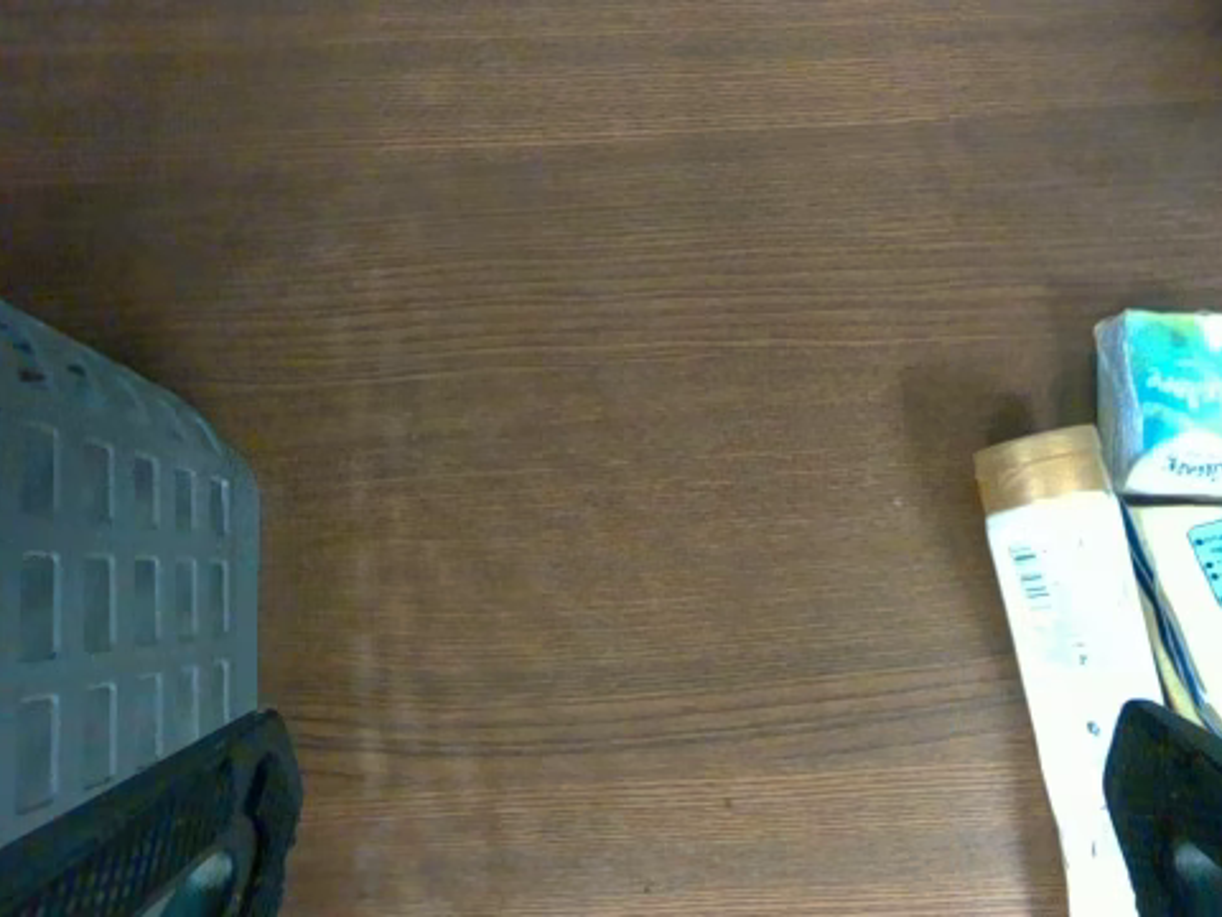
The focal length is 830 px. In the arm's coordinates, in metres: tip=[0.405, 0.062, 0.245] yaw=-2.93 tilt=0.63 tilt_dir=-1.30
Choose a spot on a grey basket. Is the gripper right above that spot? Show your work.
Grey basket: pixel (75, 495)
Where the gripper would land: (732, 644)
Gap right in the image ≈ -0.183 m
Gap up in the image ≈ 0.043 m
Image right, in the arm's axes = (cos(yaw), sin(yaw)) = (cos(-2.93), sin(-2.93)) = (-0.978, -0.210)
Image up, in the arm's axes = (-sin(yaw), cos(yaw)) = (0.210, -0.978)
Move = gap right × image right + gap up × image up = -0.183 × (-0.978, -0.210) + 0.043 × (0.210, -0.978) = (0.188, -0.004) m
Goal = tip + move = (0.405, 0.062) + (0.188, -0.004) = (0.593, 0.058) m
Length of the move = √(0.188² + (-0.004)²) = 0.188 m
Lined up (within 0.02 m)? 0.188 ≥ 0.02, so no
